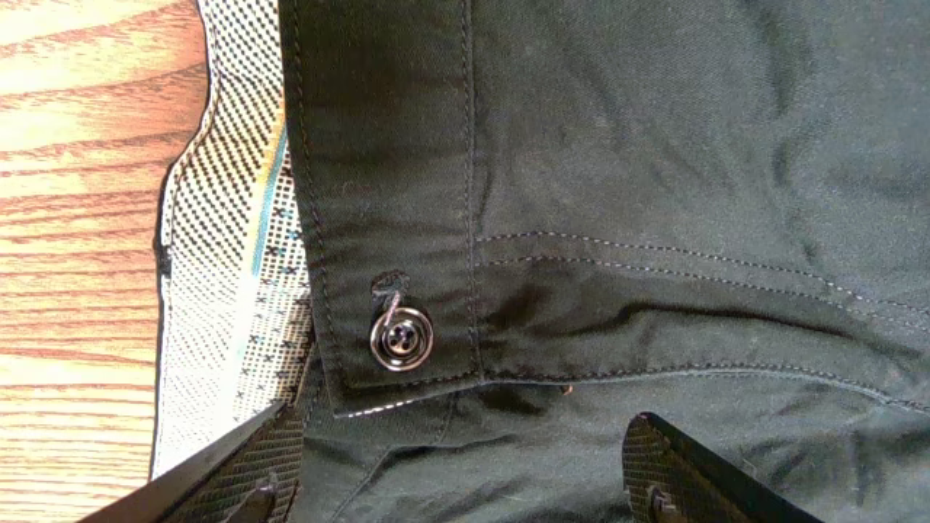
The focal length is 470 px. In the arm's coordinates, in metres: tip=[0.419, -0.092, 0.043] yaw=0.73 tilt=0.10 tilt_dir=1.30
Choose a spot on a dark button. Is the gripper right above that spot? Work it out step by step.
Dark button: at (398, 342)
Going straight down, the gripper lands at: (449, 314)
Error right in the picture: about -0.014 m
Error up in the picture: about -0.007 m
Picture right, in the arm's axes = (cos(yaw), sin(yaw)) = (cos(0.73), sin(0.73)) = (0.745, 0.667)
Picture up, in the arm's axes = (-sin(yaw), cos(yaw)) = (-0.667, 0.745)
Move = error right * picture right + error up * picture up = -0.014 * (0.745, 0.667) + (-0.007) * (-0.667, 0.745) = (-0.006, -0.015) m
Goal = tip + move = (0.419, -0.092) + (-0.006, -0.015) = (0.413, -0.107) m
Length of the move = sqrt((-0.006)^2 + (-0.015)^2) = 0.016 m
Lined up (within 0.02 m)? 0.016 < 0.02, so yes
